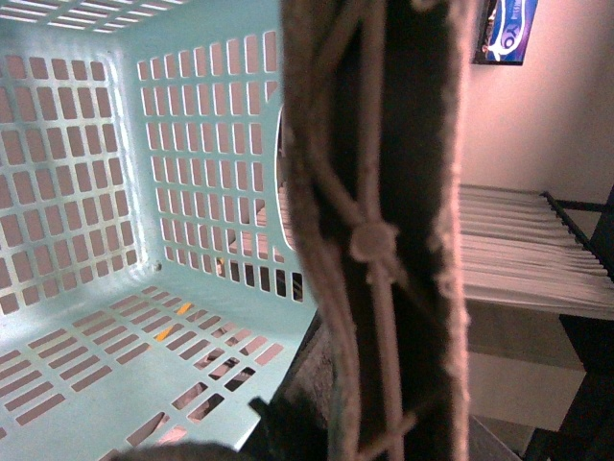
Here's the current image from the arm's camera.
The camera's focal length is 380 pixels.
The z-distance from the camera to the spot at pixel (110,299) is 33.0 cm.
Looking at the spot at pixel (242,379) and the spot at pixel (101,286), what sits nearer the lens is the spot at pixel (242,379).
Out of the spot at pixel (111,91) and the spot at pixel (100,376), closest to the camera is the spot at pixel (100,376).
